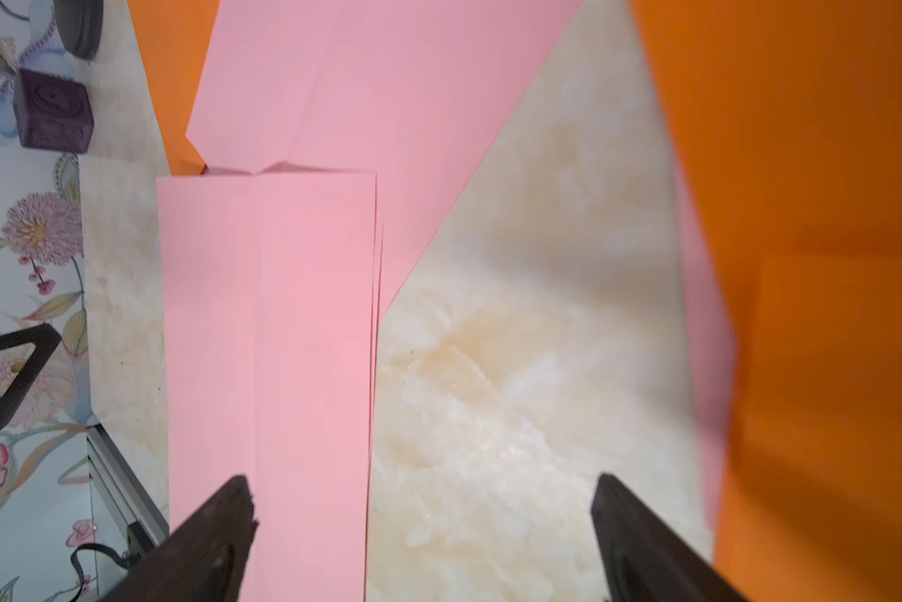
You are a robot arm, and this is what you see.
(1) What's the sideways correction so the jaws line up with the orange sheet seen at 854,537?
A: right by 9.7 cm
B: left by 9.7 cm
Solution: A
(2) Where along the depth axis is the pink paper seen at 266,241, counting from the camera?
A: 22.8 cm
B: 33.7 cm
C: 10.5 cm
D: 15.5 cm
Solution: A
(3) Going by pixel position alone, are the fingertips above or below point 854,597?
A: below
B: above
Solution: B
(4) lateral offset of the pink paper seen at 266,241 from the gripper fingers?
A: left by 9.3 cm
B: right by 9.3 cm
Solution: A
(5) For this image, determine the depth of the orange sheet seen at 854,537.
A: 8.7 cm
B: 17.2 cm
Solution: A
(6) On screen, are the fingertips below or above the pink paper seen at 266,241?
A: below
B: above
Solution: A
